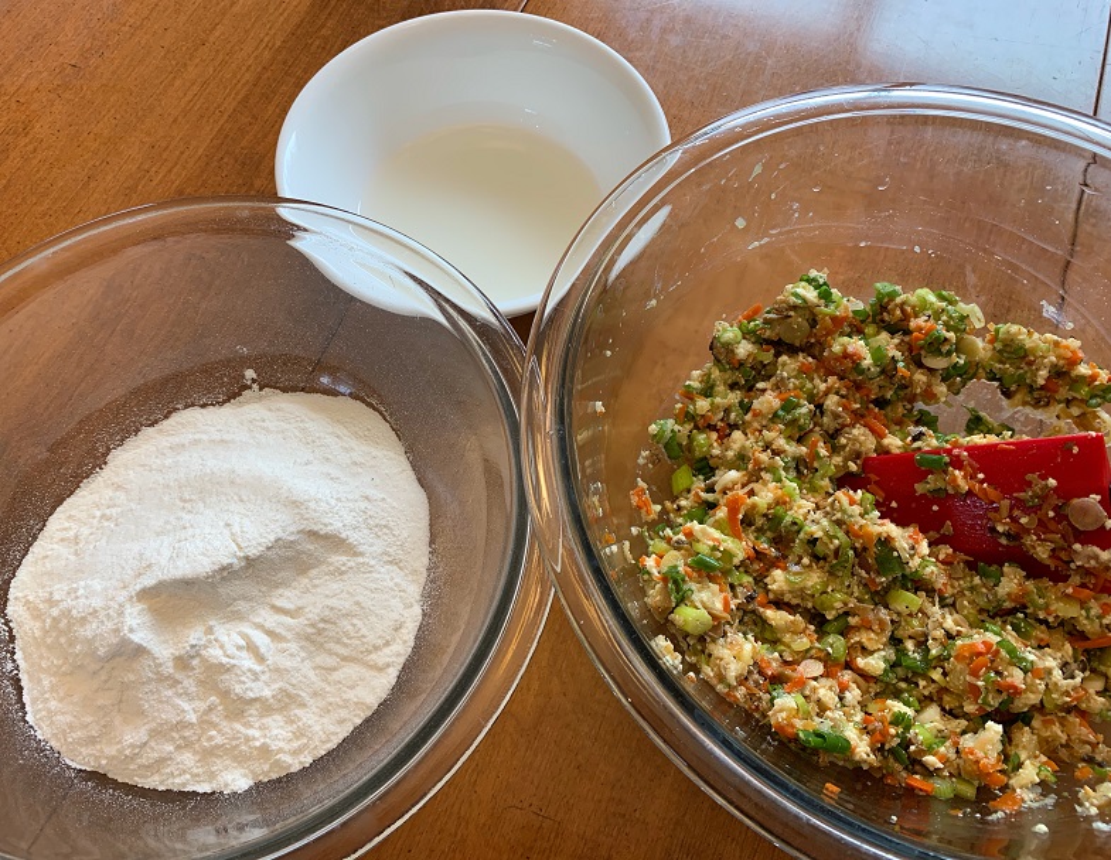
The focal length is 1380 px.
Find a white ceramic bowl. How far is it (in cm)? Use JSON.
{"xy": [473, 140], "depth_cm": 58.1}
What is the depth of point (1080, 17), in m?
0.586
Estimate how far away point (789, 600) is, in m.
0.466
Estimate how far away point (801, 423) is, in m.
0.483
